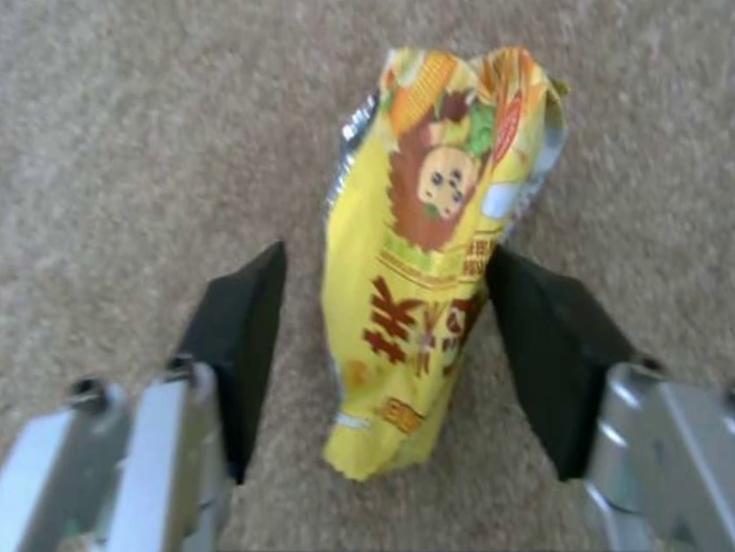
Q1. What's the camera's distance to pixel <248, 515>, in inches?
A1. About 5.2in

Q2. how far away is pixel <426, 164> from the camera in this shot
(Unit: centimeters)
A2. About 11.1cm

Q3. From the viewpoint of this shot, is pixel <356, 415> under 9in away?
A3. Yes

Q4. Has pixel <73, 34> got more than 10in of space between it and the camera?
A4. No

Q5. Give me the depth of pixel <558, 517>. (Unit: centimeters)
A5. About 12.1cm

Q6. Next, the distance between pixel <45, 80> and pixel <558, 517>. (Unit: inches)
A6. About 9.4in

